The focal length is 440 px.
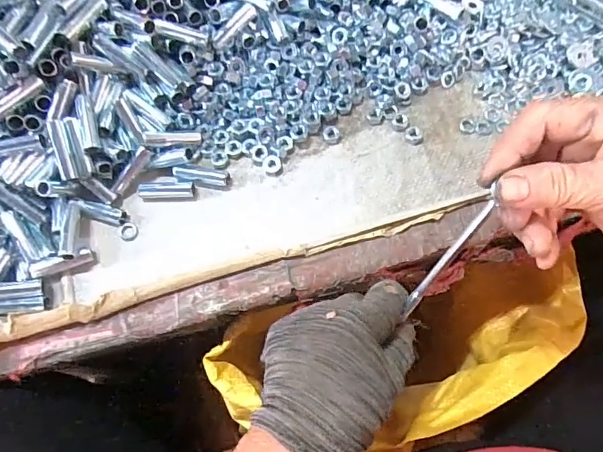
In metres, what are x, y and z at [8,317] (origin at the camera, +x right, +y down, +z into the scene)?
(-0.204, 0.064, 0.314)

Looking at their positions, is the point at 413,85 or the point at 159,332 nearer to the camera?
the point at 159,332

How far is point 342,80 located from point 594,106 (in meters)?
0.194

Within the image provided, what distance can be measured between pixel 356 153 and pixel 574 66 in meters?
0.192

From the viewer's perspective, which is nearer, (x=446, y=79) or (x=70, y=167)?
(x=70, y=167)

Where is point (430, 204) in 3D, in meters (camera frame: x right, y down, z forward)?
(0.100, -0.017, 0.343)

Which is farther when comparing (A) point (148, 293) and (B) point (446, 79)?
(B) point (446, 79)

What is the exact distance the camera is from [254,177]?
0.358m

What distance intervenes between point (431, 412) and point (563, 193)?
20.5 centimetres

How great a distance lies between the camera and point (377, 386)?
0.255 metres

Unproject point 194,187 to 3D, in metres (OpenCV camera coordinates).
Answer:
(-0.083, -0.030, 0.351)

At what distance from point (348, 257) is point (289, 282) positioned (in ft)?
0.159

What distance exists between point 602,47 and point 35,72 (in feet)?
1.466

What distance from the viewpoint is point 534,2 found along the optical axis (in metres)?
0.373

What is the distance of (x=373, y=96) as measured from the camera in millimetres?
371

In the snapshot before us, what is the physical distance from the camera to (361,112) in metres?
0.371

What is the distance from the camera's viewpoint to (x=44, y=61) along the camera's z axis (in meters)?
0.327

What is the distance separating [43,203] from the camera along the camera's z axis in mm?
339

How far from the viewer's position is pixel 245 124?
35.9cm

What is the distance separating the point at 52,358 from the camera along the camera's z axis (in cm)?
31.9

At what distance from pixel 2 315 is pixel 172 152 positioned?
0.552 ft
